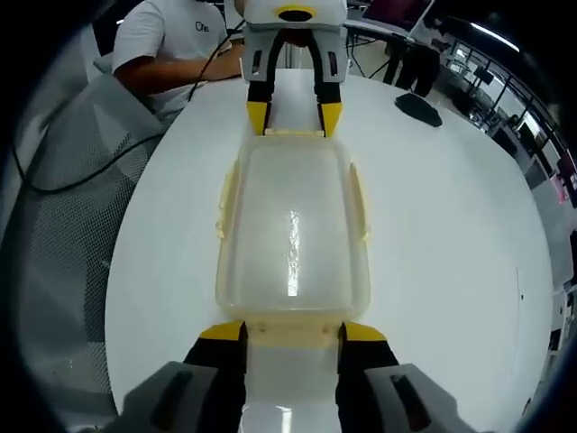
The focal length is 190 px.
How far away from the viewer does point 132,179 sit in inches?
7.42

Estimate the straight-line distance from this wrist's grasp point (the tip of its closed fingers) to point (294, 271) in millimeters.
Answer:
29

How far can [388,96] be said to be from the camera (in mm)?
277

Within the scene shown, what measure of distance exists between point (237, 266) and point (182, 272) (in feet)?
0.163

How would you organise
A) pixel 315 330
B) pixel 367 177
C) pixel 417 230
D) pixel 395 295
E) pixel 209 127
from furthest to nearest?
pixel 209 127 > pixel 367 177 > pixel 417 230 > pixel 395 295 > pixel 315 330

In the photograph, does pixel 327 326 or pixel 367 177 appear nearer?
pixel 327 326

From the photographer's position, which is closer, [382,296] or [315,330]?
[315,330]

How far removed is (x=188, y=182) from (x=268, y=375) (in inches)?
7.56

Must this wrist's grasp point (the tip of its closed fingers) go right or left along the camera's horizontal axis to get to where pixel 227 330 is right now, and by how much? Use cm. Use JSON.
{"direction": "left", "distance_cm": 4.5}

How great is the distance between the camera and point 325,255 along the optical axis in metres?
0.145

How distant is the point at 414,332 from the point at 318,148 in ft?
0.674

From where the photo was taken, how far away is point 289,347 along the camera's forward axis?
114mm

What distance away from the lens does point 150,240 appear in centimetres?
14.9

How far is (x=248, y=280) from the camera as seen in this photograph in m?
0.137

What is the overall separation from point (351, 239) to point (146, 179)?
239 mm

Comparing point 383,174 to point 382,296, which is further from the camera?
point 383,174

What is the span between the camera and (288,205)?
0.535 ft

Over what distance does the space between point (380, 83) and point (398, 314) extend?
0.475 metres

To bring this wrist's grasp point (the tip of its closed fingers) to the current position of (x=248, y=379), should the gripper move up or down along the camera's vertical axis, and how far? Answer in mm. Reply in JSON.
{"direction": "down", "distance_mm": 55}

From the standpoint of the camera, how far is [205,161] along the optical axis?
0.187m

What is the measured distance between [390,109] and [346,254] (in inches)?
11.40

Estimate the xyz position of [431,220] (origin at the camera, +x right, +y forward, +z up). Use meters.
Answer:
(0.152, 0.162, 0.010)

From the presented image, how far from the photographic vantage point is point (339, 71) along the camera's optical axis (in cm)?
13.0

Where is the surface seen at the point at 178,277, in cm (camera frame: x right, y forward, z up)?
(-9.3, 13.6, -4.0)

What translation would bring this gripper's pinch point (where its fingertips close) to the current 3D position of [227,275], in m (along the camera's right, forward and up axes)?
(-0.059, 0.011, 0.020)

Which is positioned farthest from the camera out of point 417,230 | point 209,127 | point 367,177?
point 209,127

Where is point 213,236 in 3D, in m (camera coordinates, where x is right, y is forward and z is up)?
(-0.064, 0.151, -0.006)
